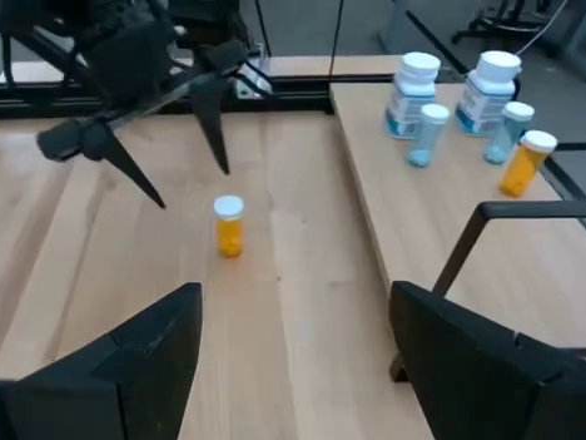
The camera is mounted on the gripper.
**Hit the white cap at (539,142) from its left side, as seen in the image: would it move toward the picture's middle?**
no

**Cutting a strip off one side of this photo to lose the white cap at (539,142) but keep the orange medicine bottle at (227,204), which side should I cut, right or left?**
right

